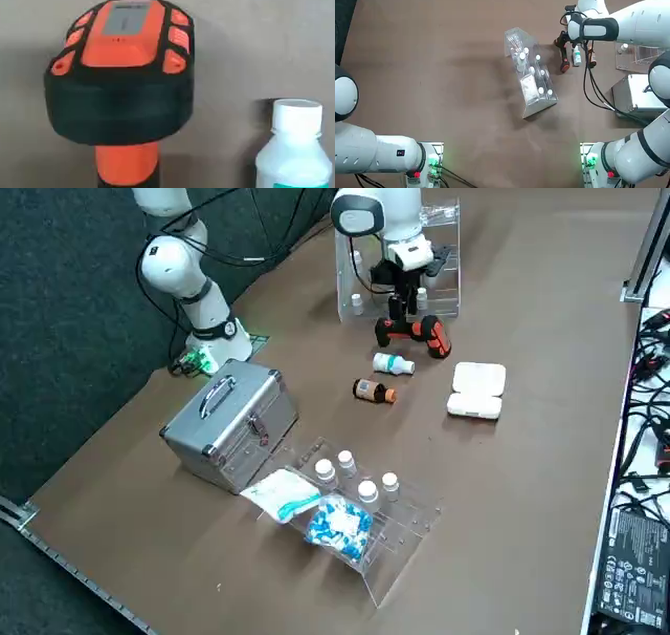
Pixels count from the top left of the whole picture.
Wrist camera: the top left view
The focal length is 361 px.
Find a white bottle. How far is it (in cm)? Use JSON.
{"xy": [297, 179], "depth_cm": 20.6}
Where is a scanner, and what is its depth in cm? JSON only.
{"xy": [121, 114], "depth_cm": 14.4}
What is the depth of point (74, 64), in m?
0.156
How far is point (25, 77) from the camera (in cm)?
23.9
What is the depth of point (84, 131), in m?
0.148
